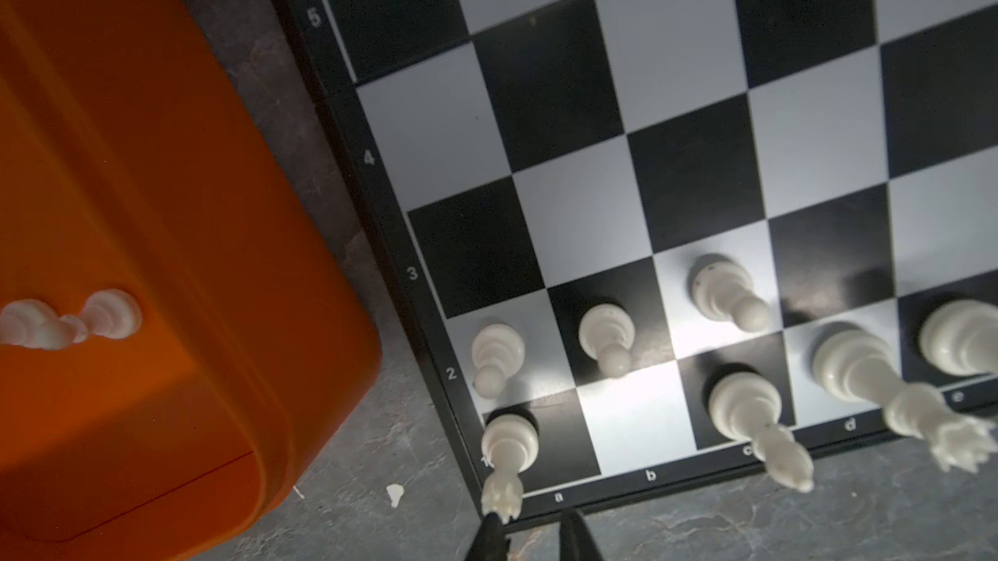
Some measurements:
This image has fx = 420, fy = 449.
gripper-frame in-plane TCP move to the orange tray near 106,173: 81 millimeters to the left, then 71 millimeters up
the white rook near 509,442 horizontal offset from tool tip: 6 millimeters to the left
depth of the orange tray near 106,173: 80 millimeters
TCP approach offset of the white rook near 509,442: 33 millimeters
